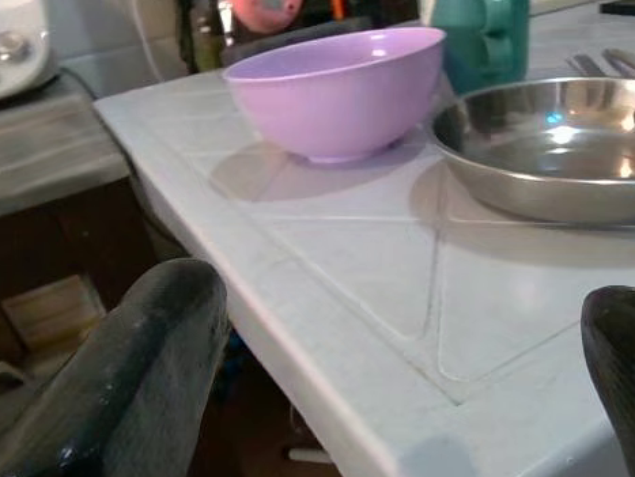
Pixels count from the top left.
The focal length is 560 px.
What's the camera depth reading for pixel column 624, row 211?
22.0 cm.
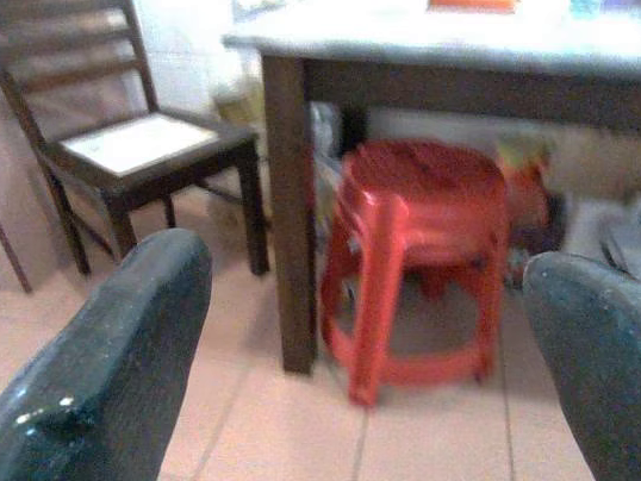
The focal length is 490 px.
What's the camera depth reading for pixel column 311, row 411?
98.8 cm.
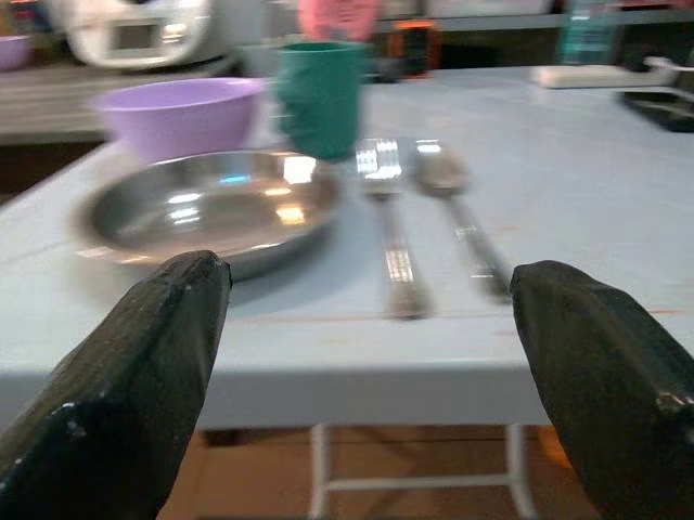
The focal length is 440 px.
What's the camera depth reading for pixel column 468, row 250?
26.0 cm.
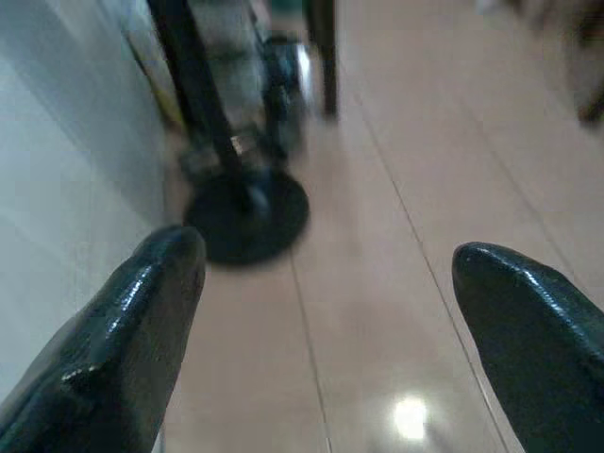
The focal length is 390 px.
What's the camera depth reading for pixel column 248, row 204?
86.6 cm.
